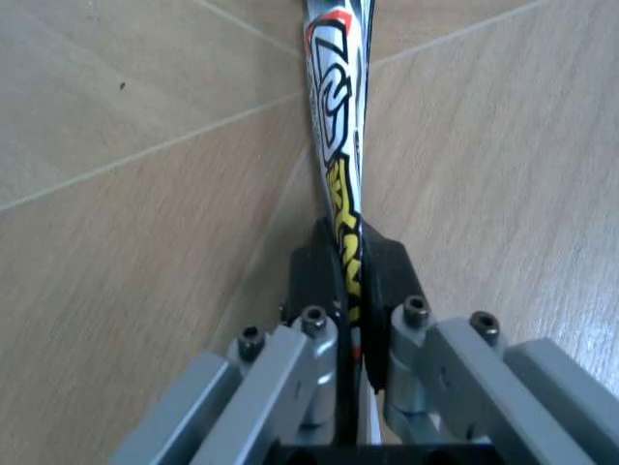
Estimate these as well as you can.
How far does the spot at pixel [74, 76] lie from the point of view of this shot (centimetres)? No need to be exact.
Roughly 17 cm.
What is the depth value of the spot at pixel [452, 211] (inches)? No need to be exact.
It's 5 in away.
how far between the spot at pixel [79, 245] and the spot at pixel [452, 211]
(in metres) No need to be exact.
Looks like 0.17 m.
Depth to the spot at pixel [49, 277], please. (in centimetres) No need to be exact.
14 cm, roughly.
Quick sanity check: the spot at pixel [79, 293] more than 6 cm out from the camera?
yes
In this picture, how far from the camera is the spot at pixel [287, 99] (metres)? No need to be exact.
Maybe 0.15 m.
